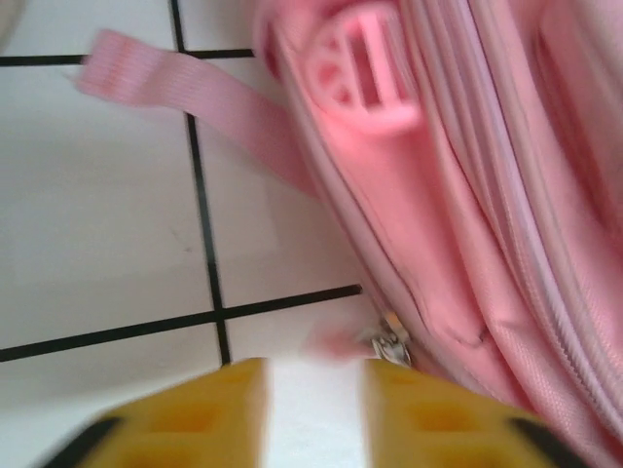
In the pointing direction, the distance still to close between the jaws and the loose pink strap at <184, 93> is 83 mm.
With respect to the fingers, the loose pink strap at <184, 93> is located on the left.
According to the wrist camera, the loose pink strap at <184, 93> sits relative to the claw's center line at 56 mm up.
